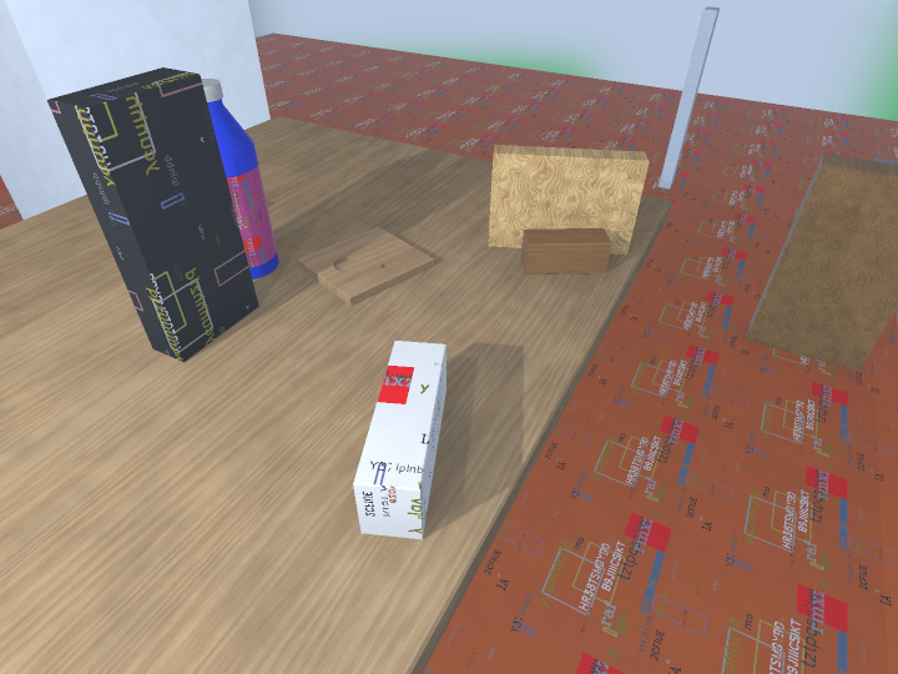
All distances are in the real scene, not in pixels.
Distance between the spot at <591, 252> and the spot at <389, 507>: 0.38 metres
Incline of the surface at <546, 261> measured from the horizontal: 90°
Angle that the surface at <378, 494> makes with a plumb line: 0°
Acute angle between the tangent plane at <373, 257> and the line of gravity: 90°
